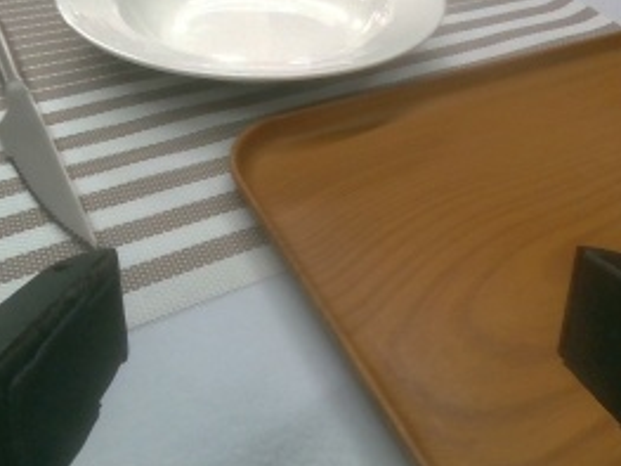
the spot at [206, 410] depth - 15 cm.
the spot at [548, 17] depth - 36 cm.
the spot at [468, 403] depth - 16 cm.
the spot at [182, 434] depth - 15 cm.
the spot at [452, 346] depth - 17 cm.
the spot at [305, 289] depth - 17 cm.
